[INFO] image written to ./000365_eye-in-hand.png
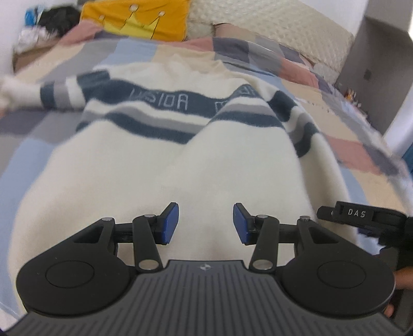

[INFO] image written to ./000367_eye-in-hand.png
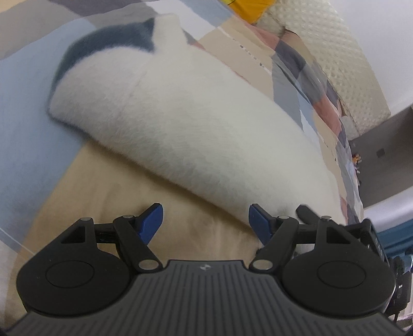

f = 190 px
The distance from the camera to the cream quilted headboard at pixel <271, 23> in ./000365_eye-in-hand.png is 0.922 meters.
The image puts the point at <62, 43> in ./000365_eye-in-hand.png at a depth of 0.589 meters.
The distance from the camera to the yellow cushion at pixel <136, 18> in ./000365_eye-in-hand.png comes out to 0.753 meters.
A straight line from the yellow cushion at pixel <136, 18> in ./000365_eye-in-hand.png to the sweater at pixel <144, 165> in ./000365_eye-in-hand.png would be 0.951 meters long.
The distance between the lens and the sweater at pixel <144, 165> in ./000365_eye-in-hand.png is 0.243 meters.
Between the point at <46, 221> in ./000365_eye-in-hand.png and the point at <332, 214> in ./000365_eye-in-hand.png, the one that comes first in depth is the point at <46, 221> in ./000365_eye-in-hand.png.
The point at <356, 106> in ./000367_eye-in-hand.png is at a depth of 1.056 meters.
